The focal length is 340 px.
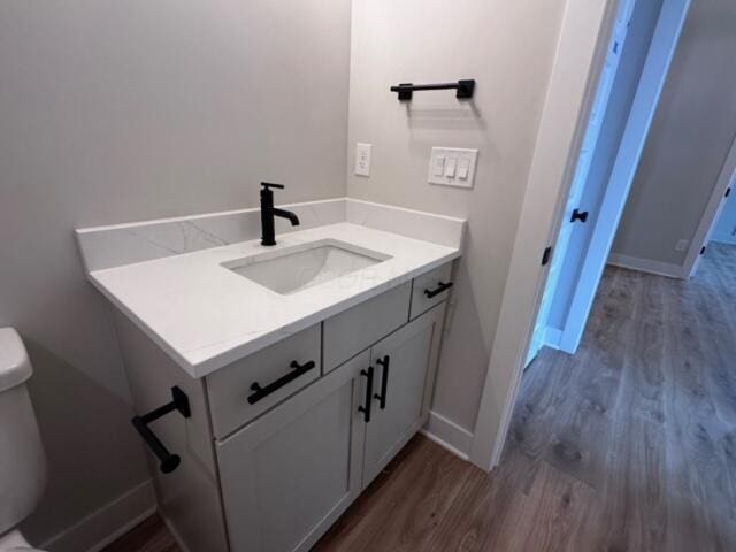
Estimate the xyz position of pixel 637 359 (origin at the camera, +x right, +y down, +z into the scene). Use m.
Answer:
(1.73, 0.53, 2.21)

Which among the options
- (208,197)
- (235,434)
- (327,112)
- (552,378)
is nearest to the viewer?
(235,434)

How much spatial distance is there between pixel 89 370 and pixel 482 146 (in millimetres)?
1350

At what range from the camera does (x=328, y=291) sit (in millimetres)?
828

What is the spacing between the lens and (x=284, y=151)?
4.08 ft

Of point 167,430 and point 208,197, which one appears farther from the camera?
point 208,197

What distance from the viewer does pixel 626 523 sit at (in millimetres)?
1235

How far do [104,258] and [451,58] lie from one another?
1178 mm

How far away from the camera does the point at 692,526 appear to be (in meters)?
1.24

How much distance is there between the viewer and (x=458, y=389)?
4.69ft

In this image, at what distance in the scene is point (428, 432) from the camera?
1563 mm

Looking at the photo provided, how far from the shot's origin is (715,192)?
3293 mm

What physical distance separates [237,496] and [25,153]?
87 centimetres

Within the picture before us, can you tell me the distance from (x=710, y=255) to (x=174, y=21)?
20.0 feet

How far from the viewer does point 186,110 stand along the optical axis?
0.96 m

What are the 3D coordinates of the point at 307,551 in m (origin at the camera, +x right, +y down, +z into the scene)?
(-0.18, 0.84, 1.05)

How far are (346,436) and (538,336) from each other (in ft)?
5.21

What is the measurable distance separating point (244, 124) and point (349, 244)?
0.52 m

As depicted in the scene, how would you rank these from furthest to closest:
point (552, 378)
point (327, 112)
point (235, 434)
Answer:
point (552, 378) → point (327, 112) → point (235, 434)

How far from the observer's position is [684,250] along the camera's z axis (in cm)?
359

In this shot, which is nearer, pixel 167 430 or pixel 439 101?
pixel 167 430

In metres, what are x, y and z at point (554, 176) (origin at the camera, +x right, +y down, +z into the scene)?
(0.54, -0.29, 1.00)

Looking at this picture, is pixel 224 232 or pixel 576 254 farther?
pixel 576 254
